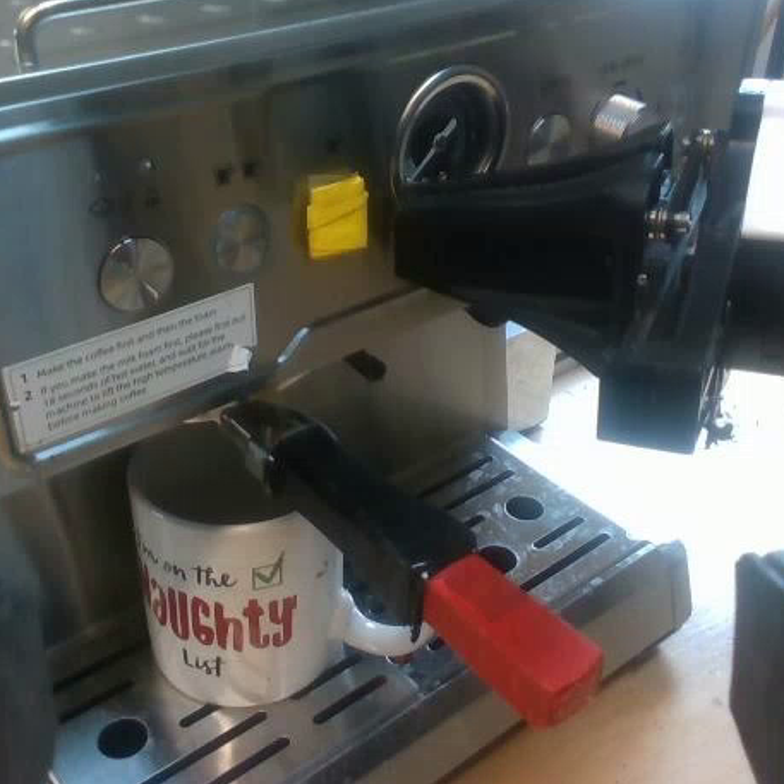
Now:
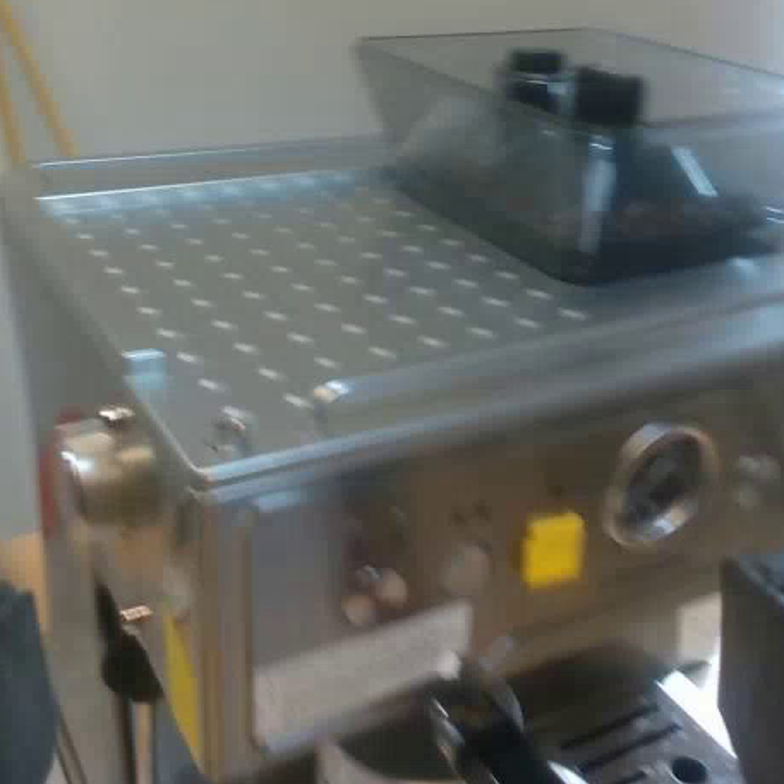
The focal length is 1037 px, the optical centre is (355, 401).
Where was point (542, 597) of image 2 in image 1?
[332, 279]
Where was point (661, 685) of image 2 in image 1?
[494, 439]
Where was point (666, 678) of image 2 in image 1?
[500, 434]
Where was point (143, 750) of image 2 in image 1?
out of view
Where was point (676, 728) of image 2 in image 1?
[510, 473]
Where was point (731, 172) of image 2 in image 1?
out of view
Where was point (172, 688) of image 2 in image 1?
out of view
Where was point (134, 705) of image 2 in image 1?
out of view
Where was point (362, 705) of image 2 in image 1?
[145, 408]
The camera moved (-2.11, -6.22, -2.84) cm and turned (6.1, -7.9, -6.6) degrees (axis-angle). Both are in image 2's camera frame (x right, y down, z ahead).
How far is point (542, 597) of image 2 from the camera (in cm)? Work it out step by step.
Match in image 1: (332, 279)
Lens distortion: small
Without the rotation = (332, 279) rotated by (-6.1, 7.9, 6.6) degrees = (483, 396)
Shift in y = 396 - 597 = -201 px
Pixels from centre = 396 - 401 = -5 px
Depth = (focal length * move down - pixels from centre * move ahead) / shift = (1037 * (-6.22) - (-5) * (-2.84)) / (-201) = (-6450.14 - 14.2) / (-201) = -6464.34 / (-201) = 32.2 cm
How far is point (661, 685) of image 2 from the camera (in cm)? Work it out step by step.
Match in image 1: (494, 439)
Lens distortion: small
Without the rotation = (494, 439) rotated by (-6.1, 7.9, 6.6) degrees = (633, 578)
Shift in y = 578 - 685 = -107 px
Pixels from centre = 578 - 401 = 177 px
Depth = (focal length * move down - pixels from centre * move ahead) / shift = (1037 * (-6.22) - 177 * (-2.84)) / (-107) = (-6450.14 - (-502.68)) / (-107) = -5947.46 / (-107) = 55.6 cm
